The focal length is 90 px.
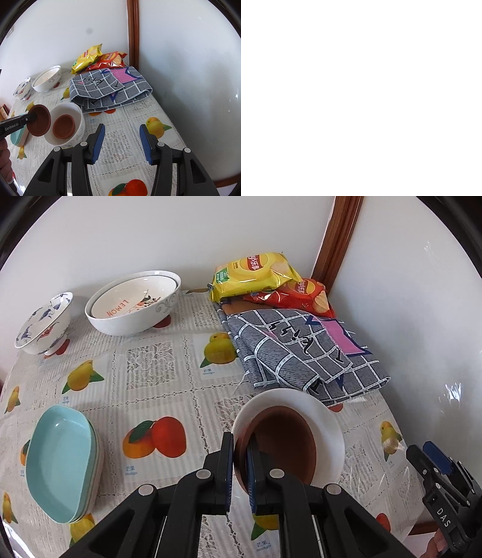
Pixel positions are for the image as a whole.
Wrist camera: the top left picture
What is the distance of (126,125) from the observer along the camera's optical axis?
239 mm

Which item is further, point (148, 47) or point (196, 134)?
point (148, 47)

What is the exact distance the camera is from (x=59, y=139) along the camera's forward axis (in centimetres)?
17.5

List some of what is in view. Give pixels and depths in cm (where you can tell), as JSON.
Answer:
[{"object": "white bowl", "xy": [75, 111], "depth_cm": 21.6}, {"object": "held brown bowl", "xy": [40, 120]}]

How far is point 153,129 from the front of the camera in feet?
0.737

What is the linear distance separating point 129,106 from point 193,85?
0.774ft

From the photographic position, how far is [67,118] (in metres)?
0.213

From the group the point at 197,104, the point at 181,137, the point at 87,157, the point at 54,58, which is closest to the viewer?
the point at 87,157

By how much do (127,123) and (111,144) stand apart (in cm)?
7.0

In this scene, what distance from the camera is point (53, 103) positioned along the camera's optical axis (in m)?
0.302

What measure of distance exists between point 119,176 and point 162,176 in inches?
6.23

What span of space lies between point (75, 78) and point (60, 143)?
0.820ft

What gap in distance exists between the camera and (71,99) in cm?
21.3

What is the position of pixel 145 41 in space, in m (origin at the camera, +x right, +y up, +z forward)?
(0.124, 0.334, 0.415)

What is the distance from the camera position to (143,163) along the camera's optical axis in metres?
0.170

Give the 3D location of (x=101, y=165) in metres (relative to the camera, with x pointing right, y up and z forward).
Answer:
(-0.047, -0.139, 0.170)

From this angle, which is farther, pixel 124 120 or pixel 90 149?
pixel 124 120

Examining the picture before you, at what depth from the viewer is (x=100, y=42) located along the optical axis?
0.458m
